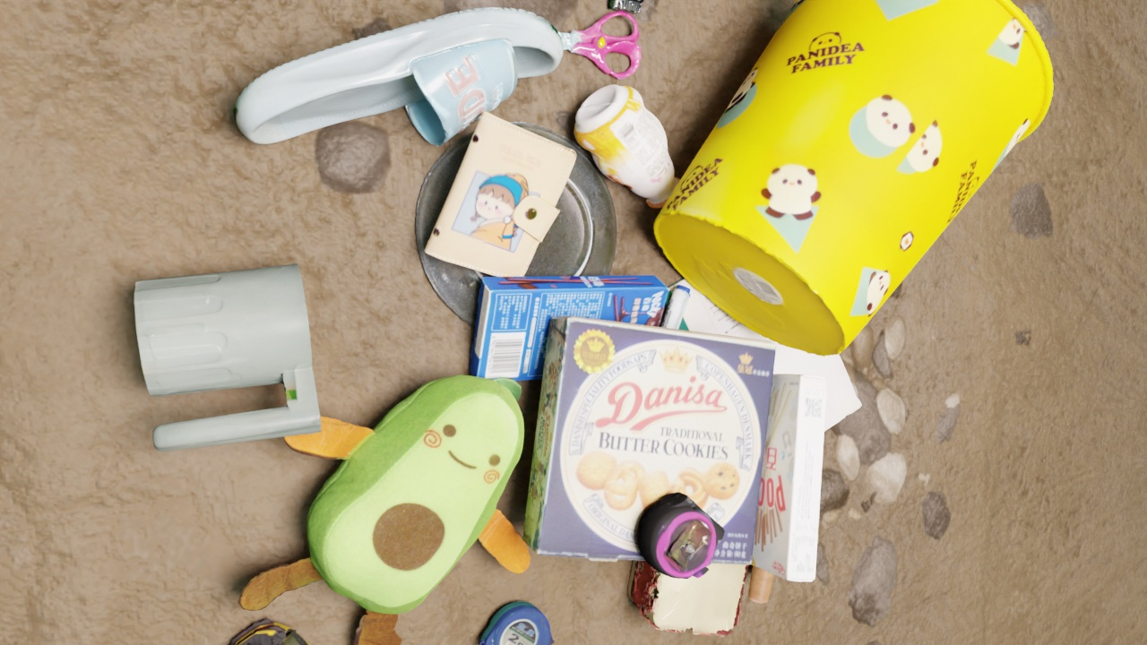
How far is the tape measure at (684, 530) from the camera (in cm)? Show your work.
Edges: (644, 509), (708, 566)
Real span: about 6.4 cm
Span in the image = sqrt((708 - 644)^2 + (566 - 509)^2) = 86 px
Focal length: about 820 px
Depth = focal length * real span / span in the image = 820 * 6.4 / 86 = 61.0 cm
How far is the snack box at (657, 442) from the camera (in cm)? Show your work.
Edges: (660, 327), (632, 560)
Real span: about 18.5 cm
Span in the image = sqrt((660 - 632)^2 + (560 - 327)^2) = 235 px
Depth = focal length * real span / span in the image = 820 * 18.5 / 235 = 64.6 cm
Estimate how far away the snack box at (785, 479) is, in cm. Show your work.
Edges: (798, 374), (784, 579)
Real span: about 16.6 cm
Span in the image = sqrt((798 - 784)^2 + (579 - 374)^2) = 205 px
Depth = focal length * real span / span in the image = 820 * 16.6 / 205 = 66.4 cm
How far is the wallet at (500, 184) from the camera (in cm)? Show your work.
Edges: (531, 131), (473, 270)
Real span: about 11.5 cm
Span in the image = sqrt((531 - 473)^2 + (270 - 131)^2) = 151 px
Depth = focal length * real span / span in the image = 820 * 11.5 / 151 = 62.5 cm
